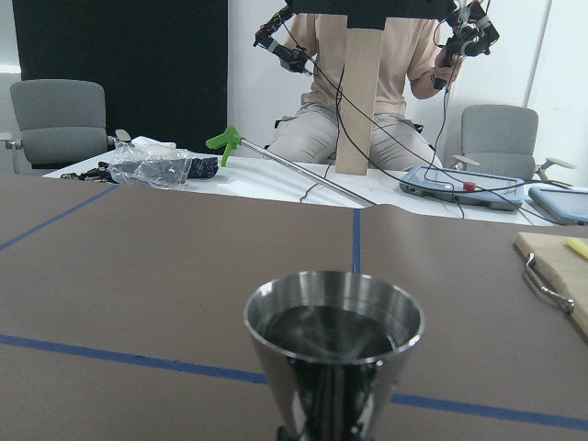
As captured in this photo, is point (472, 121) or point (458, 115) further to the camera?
point (458, 115)

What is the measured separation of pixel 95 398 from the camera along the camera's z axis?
0.29m

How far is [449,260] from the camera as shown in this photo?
51.9cm

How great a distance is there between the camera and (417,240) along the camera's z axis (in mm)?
570

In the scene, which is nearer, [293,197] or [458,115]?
[293,197]

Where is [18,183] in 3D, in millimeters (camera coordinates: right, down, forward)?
(-454, -65, 702)

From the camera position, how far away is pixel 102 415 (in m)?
0.28

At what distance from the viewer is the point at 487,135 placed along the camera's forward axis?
7.516 ft

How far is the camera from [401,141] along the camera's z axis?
58.27 inches

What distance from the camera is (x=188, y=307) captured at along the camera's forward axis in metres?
0.40

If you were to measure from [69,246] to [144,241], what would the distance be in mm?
83

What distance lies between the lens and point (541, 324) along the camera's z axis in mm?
401

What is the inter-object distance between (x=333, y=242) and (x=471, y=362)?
0.24 metres

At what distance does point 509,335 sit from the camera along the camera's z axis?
1.250 ft

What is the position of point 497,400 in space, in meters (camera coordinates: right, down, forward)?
(0.147, 0.128, 0.308)

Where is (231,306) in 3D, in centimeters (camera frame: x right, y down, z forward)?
(-5.9, 7.8, 40.1)

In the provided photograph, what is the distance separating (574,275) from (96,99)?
242.1 centimetres

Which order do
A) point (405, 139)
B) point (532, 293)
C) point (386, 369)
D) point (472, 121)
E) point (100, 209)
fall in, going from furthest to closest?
point (472, 121), point (405, 139), point (100, 209), point (532, 293), point (386, 369)

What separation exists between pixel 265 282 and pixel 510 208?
0.80m

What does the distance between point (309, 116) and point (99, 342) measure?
1336mm

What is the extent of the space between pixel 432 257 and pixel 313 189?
23.85 inches

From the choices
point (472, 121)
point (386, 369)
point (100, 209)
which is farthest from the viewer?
point (472, 121)
